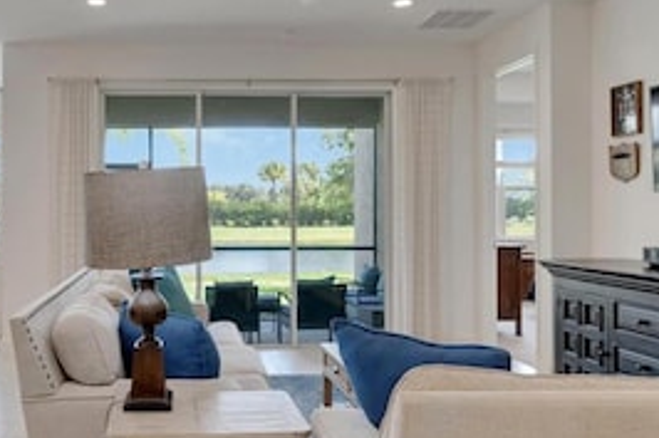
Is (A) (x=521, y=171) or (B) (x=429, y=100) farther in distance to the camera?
(A) (x=521, y=171)

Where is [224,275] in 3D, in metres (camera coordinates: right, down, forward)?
(-1.01, 0.53, 7.00)

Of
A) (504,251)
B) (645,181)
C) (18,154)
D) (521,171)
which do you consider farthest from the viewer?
(521,171)

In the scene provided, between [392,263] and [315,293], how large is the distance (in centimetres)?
76

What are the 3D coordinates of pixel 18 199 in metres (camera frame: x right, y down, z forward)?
(-2.71, -0.17, 6.24)

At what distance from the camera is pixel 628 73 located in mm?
5282

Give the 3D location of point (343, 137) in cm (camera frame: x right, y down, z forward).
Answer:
(9, -77, 718)

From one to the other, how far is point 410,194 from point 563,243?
1673mm

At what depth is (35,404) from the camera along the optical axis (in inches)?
99.0

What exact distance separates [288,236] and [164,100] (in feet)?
5.61

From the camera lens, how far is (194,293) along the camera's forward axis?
22.7 ft

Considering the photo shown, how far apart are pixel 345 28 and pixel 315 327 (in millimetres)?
2762

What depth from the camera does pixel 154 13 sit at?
5555 millimetres

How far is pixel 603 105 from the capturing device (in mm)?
5544

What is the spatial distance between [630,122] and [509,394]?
4112mm

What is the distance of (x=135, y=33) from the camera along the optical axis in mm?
6152

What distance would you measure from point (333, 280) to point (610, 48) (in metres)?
3.08

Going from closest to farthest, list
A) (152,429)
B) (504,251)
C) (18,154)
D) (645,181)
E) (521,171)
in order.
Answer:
(152,429), (645,181), (18,154), (504,251), (521,171)

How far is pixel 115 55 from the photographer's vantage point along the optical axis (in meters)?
6.48

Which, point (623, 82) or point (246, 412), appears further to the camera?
point (623, 82)

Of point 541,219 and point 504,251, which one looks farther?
point 504,251

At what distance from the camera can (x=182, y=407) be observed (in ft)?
7.74

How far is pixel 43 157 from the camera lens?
20.7ft
